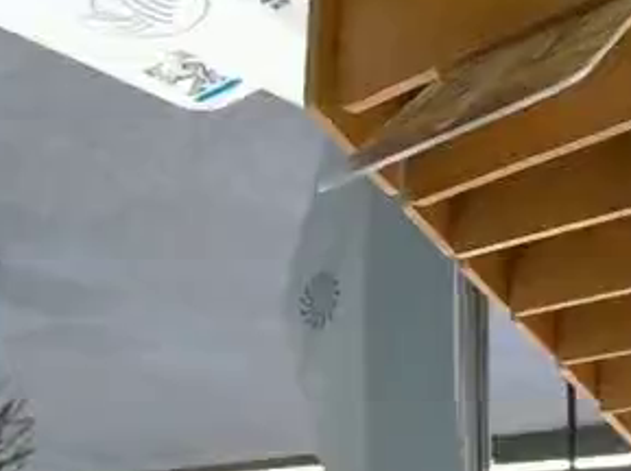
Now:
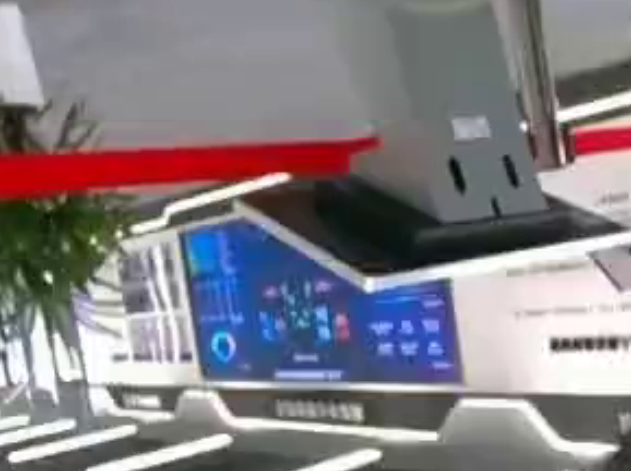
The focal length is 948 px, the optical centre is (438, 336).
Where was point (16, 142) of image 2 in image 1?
out of view
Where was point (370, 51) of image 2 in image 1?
[342, 443]
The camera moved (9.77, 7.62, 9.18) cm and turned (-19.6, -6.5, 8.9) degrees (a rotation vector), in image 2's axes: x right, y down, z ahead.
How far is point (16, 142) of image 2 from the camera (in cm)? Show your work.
Match in image 1: out of view, so can't triangulate
Estimated depth ≈ 265.9 cm
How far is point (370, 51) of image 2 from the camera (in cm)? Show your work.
Match in image 1: (342, 443)
Lens distortion: small
With the camera's turn undone = (342, 443) rotated by (19.6, 6.5, -8.9) degrees = (442, 121)
Disparity in x = 442 - 370 = 72 px
Pixels from centre = 442 - 438 = 4 px
Depth = (focal length * move right - pixels from centre * move ahead) / disparity = (948 * 9.77 - 4 * 9.18) / 72 = (9261.96 - 36.72) / 72 = 9225.24 / 72 = 128.1 cm
